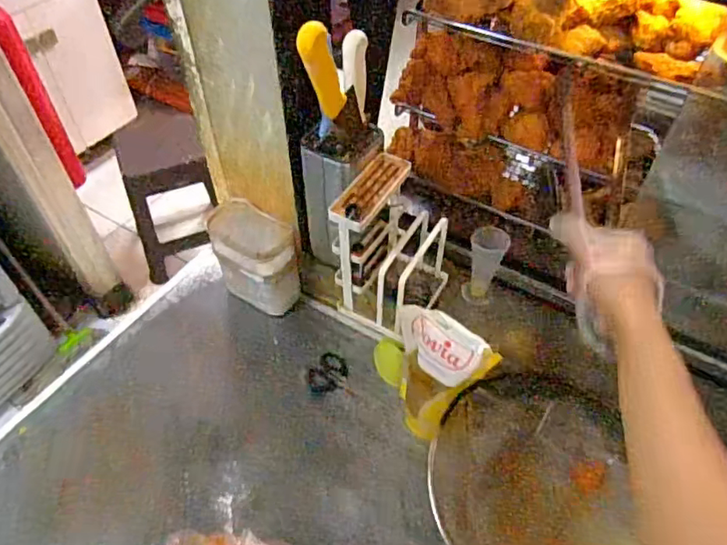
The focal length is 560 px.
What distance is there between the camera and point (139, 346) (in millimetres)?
938

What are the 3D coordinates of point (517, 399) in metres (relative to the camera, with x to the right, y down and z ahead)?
(0.220, 0.182, 0.794)

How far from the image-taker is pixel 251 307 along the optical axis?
1002 mm

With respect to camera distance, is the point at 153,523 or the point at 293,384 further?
the point at 293,384

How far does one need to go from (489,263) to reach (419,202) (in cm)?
19.9

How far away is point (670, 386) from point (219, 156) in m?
0.73

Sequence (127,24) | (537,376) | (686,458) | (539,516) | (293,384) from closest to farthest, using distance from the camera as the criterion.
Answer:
1. (686,458)
2. (539,516)
3. (537,376)
4. (293,384)
5. (127,24)

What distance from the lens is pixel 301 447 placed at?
2.720 ft

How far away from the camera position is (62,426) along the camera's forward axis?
82.8cm

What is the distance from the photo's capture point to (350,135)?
77.4 centimetres

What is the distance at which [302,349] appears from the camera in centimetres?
94.6

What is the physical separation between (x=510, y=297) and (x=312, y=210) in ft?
1.09

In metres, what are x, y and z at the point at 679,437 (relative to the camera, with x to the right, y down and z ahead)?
(0.267, 0.140, 0.470)

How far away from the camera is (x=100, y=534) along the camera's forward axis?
74.4cm

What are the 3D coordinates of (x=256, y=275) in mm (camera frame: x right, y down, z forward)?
(-172, 4, 900)

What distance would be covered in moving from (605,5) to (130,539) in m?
0.96

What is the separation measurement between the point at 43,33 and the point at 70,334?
125.6 cm

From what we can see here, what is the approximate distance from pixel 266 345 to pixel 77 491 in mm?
343

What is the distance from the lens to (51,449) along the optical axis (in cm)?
81.3

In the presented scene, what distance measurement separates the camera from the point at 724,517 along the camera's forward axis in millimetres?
431

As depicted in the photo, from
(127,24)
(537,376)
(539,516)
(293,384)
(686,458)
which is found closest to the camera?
(686,458)

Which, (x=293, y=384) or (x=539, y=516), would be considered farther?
(x=293, y=384)

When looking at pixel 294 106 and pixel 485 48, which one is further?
pixel 485 48
